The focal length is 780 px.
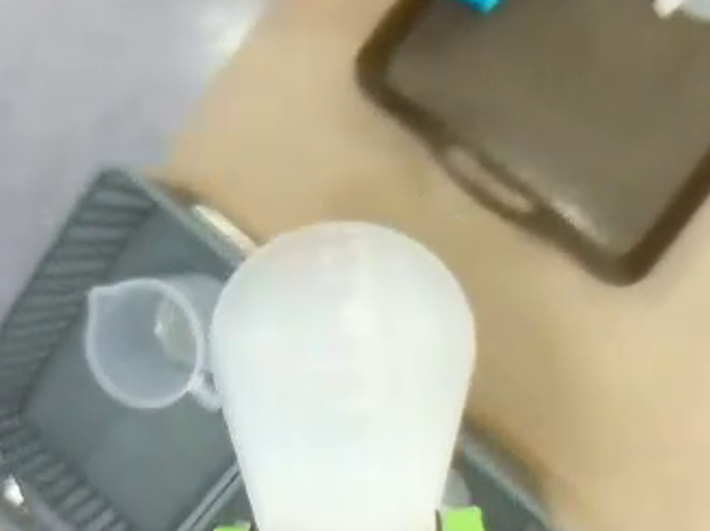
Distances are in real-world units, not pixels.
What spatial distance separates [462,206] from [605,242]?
12.0cm

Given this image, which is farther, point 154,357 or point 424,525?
point 154,357

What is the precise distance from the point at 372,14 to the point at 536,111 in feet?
0.515

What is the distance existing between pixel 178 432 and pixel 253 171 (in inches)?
9.60

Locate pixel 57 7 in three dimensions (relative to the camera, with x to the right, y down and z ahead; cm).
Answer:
(-66.9, -61.0, 165.7)

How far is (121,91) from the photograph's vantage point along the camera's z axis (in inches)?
64.70

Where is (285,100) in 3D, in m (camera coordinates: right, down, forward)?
(-0.057, -0.141, 0.657)

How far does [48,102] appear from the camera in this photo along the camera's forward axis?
65.87 inches

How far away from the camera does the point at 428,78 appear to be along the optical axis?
63.2 centimetres

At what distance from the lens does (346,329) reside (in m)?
0.186

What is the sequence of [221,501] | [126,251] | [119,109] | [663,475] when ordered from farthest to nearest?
[119,109], [126,251], [663,475], [221,501]

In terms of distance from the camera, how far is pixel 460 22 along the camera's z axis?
0.624 m

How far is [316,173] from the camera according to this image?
65.7 cm

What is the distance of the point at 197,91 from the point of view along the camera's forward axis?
1615 millimetres

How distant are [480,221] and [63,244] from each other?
0.333 m

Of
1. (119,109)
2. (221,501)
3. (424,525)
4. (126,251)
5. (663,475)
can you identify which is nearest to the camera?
(424,525)

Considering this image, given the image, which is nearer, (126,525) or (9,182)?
(126,525)

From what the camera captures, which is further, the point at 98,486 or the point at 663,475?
the point at 98,486

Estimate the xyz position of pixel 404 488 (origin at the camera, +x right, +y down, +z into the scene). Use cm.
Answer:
(1.0, 4.4, 15.2)

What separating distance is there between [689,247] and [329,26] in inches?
13.74

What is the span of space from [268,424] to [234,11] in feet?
5.093

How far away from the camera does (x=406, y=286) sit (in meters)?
0.203

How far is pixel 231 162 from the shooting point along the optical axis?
26.33 inches
